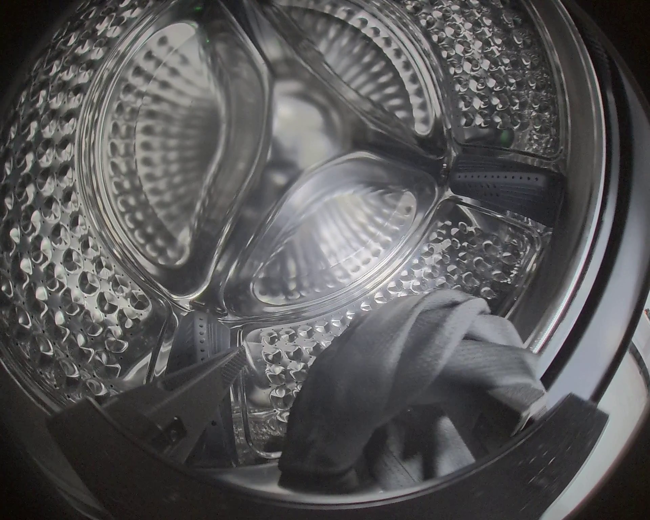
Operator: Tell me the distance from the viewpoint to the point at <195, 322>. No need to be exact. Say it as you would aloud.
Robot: Fifteen centimetres.
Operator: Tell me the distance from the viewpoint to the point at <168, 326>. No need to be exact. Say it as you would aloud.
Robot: Fifteen centimetres.
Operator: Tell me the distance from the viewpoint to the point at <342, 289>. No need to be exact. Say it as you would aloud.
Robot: Twenty-seven centimetres.
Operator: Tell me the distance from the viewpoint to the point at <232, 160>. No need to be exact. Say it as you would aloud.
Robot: Fourteen centimetres.
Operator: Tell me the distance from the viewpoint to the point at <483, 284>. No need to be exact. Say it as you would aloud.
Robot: Eighteen centimetres.
